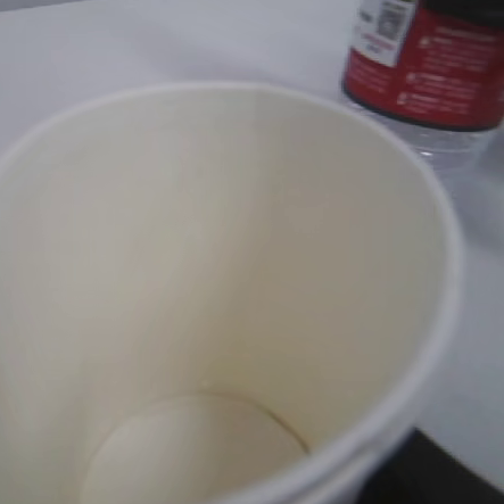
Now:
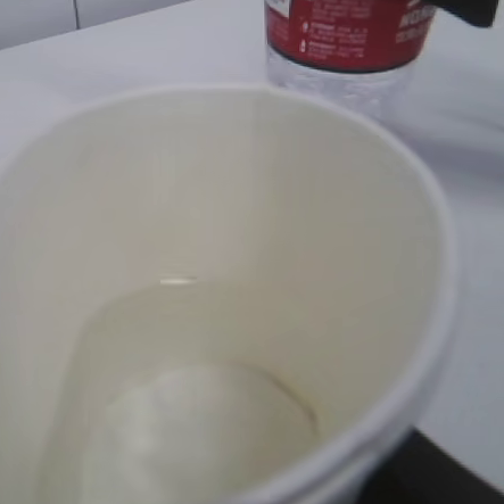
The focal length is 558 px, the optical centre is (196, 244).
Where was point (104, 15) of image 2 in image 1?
out of view
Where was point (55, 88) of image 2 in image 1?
[175, 36]
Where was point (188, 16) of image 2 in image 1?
out of view
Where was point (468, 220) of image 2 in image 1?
out of view
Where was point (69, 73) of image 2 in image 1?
[186, 25]
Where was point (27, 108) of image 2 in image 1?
[152, 51]
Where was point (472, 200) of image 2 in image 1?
out of view
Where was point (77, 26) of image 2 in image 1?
out of view
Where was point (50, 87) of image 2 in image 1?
[170, 34]
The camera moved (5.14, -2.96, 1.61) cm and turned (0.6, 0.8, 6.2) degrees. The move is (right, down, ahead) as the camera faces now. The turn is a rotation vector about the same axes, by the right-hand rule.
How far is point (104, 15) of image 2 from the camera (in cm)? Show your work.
In image 1: out of view, so can't triangulate
Depth by eye ≈ 43.1 cm
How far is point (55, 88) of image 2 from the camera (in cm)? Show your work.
In image 1: (175, 36)
Lens distortion: small
Corrected for the turn = (175, 36) rotated by (-0.6, -0.8, -6.2) degrees = (145, 46)
Disparity in x = 145 − 55 = 90 px
Pixels from centre = 145 − 196 = -51 px
Depth = (focal length × move right − pixels from centre × move ahead) / disparity = (558 × 5.14 − (-51) × 1.61) / 90 = (2868.12 − (-82.11)) / 90 = 2950.23 / 90 = 32.8 cm
